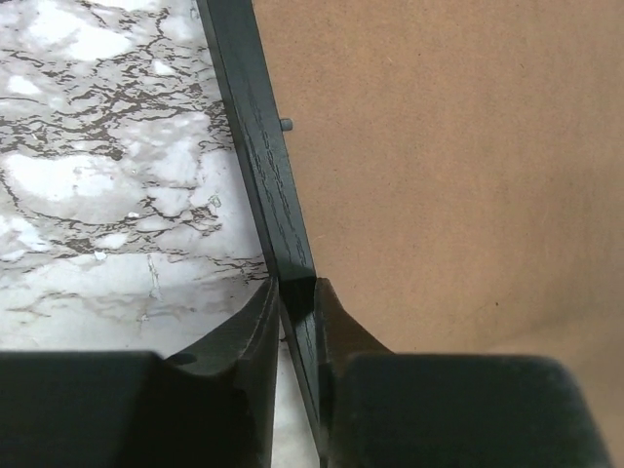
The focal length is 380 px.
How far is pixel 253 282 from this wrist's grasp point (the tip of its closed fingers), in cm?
1.9

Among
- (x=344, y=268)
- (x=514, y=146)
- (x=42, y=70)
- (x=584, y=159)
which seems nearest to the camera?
(x=42, y=70)

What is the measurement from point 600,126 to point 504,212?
0.285ft

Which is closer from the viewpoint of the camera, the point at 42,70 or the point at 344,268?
the point at 42,70

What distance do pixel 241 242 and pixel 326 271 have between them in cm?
3.7

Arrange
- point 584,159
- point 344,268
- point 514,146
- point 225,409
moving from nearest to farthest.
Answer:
point 225,409 → point 344,268 → point 514,146 → point 584,159

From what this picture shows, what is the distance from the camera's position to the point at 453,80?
0.171 m

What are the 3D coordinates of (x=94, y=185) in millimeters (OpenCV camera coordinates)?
(-75, -18, 128)

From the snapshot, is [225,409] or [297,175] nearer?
[225,409]

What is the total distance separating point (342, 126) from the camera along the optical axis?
0.154 meters

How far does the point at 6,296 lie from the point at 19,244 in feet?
0.058

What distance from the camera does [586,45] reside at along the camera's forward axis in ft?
0.668

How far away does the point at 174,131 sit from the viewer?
5.34 inches

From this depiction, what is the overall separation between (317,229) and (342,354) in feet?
0.275

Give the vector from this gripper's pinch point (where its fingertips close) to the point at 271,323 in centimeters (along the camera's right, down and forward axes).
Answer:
(-0.8, 0.9, -2.4)

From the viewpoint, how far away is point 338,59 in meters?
0.149

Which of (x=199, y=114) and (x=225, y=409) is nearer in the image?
(x=225, y=409)

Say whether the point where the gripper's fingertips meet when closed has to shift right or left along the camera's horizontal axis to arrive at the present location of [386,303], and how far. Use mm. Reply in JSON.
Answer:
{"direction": "right", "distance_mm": 39}

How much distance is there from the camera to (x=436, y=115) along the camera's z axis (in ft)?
0.557

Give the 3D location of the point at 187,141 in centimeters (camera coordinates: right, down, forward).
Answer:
(-4.6, -3.5, 13.8)

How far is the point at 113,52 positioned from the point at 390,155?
10.9cm

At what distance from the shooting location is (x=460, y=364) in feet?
0.108

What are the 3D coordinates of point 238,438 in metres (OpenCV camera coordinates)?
(-0.015, 0.039, 0.074)

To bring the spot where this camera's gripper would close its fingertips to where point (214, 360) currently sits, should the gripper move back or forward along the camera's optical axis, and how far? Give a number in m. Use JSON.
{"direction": "back", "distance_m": 0.077}

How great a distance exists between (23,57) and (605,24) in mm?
272

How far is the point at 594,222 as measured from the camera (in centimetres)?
22.6

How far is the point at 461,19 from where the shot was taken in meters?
0.168
